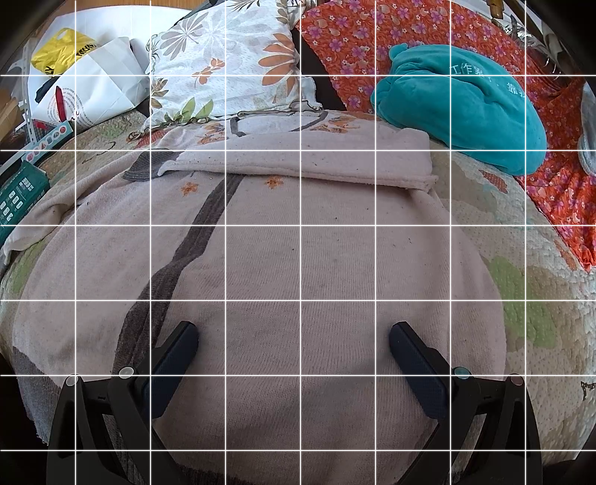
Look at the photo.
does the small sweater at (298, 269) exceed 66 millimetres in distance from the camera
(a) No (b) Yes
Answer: b
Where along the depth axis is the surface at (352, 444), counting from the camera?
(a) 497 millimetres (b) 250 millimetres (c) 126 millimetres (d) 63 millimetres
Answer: d
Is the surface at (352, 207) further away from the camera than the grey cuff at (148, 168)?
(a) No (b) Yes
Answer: a
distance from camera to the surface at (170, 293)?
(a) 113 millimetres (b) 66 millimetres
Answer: a
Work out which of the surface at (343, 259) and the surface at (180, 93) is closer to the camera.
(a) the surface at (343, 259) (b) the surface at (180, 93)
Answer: a
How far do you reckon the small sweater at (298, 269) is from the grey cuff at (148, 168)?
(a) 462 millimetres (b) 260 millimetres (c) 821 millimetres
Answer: b
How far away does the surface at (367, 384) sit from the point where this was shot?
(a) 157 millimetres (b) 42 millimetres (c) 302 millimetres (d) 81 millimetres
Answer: d
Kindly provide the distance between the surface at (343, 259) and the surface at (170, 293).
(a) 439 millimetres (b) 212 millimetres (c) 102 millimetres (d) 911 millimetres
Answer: c
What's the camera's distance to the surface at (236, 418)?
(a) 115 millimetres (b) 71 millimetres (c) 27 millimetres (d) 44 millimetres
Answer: b
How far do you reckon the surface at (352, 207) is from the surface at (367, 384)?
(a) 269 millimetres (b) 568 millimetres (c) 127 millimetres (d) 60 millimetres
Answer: c
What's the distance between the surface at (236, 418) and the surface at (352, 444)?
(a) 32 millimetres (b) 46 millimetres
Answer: b
